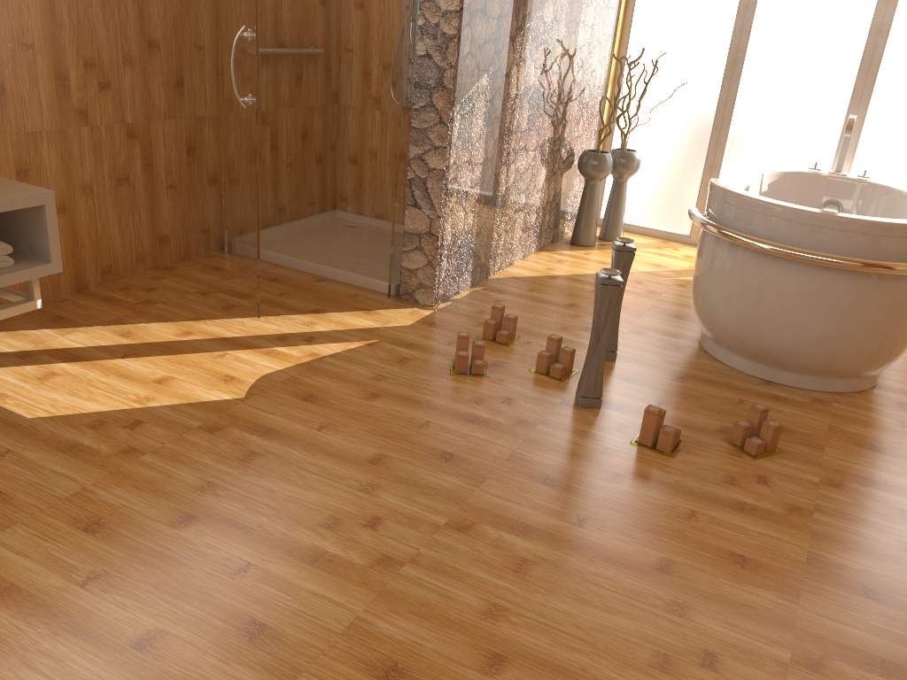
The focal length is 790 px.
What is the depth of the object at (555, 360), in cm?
290.3
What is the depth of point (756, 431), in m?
2.438
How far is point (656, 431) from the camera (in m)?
2.402
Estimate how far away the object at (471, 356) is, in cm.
285.8
